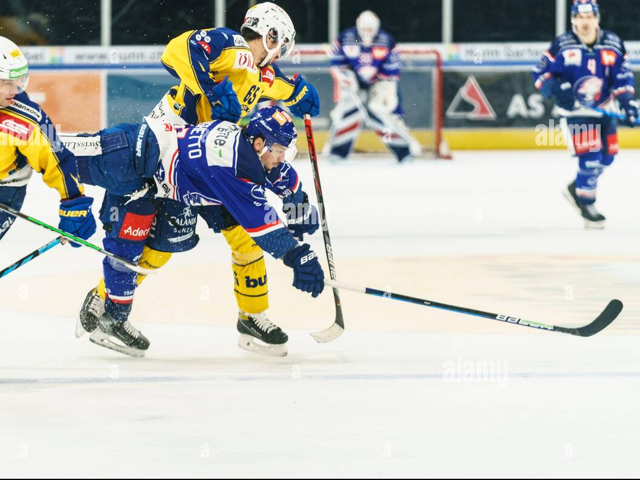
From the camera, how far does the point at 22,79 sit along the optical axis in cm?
1020

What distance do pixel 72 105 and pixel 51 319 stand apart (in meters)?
18.5

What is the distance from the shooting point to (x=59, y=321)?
39.8 ft

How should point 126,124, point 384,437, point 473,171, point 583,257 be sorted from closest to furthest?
point 384,437 → point 126,124 → point 583,257 → point 473,171

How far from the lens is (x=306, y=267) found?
9.94 m

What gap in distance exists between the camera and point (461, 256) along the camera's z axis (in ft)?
53.1

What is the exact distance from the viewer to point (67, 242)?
10391mm

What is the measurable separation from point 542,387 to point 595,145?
9.69 metres

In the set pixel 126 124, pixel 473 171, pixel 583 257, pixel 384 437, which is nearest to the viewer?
pixel 384 437

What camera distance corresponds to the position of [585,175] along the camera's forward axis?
19.2m

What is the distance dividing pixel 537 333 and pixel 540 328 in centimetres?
115

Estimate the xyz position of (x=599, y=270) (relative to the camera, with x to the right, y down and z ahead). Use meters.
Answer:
(1.51, 0.16, 15.08)

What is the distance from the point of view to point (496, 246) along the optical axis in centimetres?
1699

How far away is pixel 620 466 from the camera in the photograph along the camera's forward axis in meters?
7.52

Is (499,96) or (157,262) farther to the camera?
(499,96)

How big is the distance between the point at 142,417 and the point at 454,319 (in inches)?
149

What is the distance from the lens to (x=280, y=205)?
1964 cm

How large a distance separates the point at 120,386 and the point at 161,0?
22445 millimetres

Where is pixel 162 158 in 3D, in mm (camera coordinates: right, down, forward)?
(-580, -301, 10316)

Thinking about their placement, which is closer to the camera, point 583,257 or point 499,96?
point 583,257

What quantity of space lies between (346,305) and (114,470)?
557cm

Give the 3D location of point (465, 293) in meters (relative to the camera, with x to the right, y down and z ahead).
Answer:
(0.71, 0.26, 13.58)

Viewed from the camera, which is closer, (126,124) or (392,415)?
(392,415)
